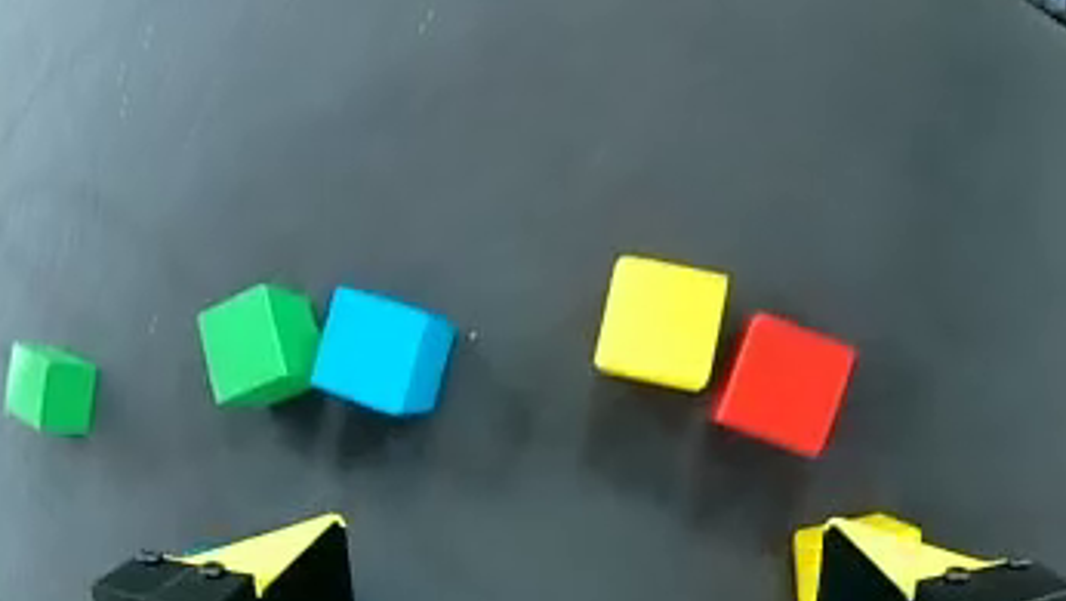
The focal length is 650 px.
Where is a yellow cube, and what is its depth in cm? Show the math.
Pixel: (663, 309)
Edge pixels: (649, 380), (674, 262)
Apparent size = √((674 - 649)² + (380 - 262)²) = 121 px
True size ≈ 3.2 cm
Distance from the camera = focal length · true size / apparent size = 650 · 3.2 / 121 = 17.2 cm
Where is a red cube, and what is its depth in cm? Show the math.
Pixel: (787, 377)
Edge pixels: (766, 438), (806, 331)
Apparent size = √((806 - 766)² + (438 - 331)²) = 114 px
True size ≈ 3.0 cm
Distance from the camera = focal length · true size / apparent size = 650 · 3.0 / 114 = 17.1 cm
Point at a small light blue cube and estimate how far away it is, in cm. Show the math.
Pixel: (383, 346)
Edge pixels: (367, 408), (397, 301)
Apparent size = √((397 - 367)² + (408 - 301)²) = 111 px
True size ≈ 3.1 cm
Distance from the camera = focal length · true size / apparent size = 650 · 3.1 / 111 = 18.2 cm
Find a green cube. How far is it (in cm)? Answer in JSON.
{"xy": [47, 386], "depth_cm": 19.1}
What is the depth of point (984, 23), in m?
0.206
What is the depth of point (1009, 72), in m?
0.201
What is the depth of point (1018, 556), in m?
0.171
